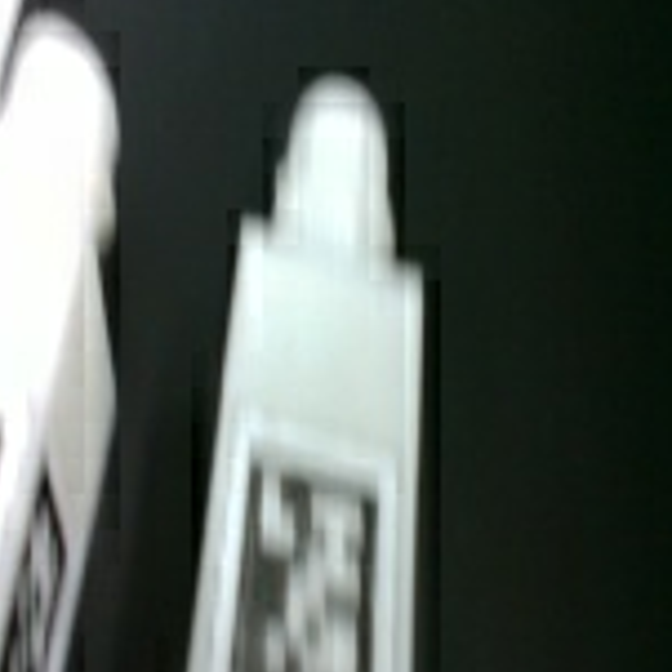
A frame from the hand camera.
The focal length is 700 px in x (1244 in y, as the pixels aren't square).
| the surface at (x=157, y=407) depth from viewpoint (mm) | 135 |
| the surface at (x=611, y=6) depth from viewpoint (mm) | 187 |
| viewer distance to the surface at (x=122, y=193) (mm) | 149 |
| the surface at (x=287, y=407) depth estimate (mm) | 106 |
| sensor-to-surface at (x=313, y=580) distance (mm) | 98 |
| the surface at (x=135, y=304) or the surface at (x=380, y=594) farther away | surface at (x=135, y=304) |
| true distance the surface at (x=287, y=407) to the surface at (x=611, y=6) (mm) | 124 |
